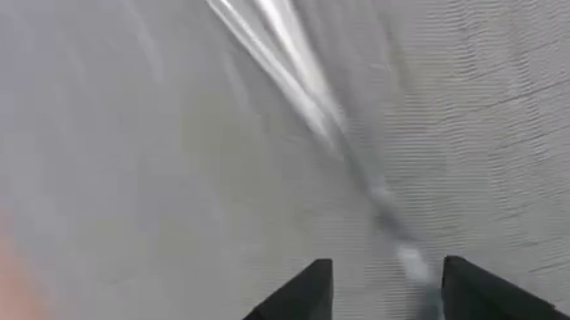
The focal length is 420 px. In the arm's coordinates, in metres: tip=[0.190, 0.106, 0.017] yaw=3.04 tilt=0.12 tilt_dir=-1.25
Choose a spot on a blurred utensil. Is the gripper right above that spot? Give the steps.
Blurred utensil: pixel (319, 112)
Spot straight below the gripper: (381, 238)
Offset right in the image ≈ -0.019 m
Offset up in the image ≈ 0.040 m
Image right, in the arm's axes = (cos(yaw), sin(yaw)) = (cos(3.04), sin(3.04)) = (-0.995, 0.101)
Image up, in the arm's axes = (-sin(yaw), cos(yaw)) = (-0.101, -0.995)
Move = offset right * image right + offset up * image up = -0.019 * (-0.995, 0.101) + 0.040 * (-0.101, -0.995) = (0.015, -0.042) m
New position = tip + move = (0.190, 0.106) + (0.015, -0.042) = (0.205, 0.064) m
Length of the move = sqrt(0.015^2 + (-0.042)^2) = 0.045 m
Lined up (within 0.02 m)? 0.045 >= 0.02, so no
